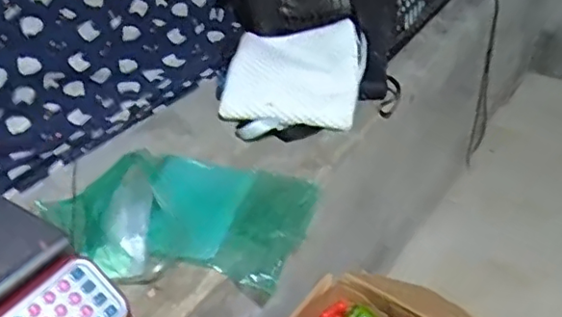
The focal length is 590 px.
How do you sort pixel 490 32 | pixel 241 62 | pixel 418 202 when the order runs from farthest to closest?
pixel 490 32
pixel 418 202
pixel 241 62

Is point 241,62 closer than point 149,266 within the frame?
No

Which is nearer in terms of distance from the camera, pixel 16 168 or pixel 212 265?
pixel 212 265

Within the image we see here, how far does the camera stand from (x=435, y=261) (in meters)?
1.386

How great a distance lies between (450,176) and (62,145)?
83.4 centimetres

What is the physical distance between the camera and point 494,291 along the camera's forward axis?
4.608ft

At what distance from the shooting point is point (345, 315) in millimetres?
914

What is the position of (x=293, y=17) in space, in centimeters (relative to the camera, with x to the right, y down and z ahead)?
(2.5, -26.9, 113.8)

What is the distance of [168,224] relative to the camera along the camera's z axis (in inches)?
30.32

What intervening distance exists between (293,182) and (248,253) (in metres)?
0.150

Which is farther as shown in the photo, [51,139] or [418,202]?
[418,202]

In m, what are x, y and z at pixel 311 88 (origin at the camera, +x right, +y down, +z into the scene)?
(0.051, -0.118, 1.003)

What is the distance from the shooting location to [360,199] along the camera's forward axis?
1.250 m

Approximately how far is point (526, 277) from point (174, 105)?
3.007ft

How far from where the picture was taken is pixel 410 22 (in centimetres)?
111.8

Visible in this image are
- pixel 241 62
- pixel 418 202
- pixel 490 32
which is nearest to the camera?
pixel 241 62

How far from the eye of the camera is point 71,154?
0.942 m

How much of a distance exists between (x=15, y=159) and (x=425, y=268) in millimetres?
918

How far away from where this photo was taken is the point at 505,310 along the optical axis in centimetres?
140.6

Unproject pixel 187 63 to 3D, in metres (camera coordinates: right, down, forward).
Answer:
(-0.183, -0.185, 1.150)

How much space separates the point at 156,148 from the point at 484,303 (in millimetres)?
891

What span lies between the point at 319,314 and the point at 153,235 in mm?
315

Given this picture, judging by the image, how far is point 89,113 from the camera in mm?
982
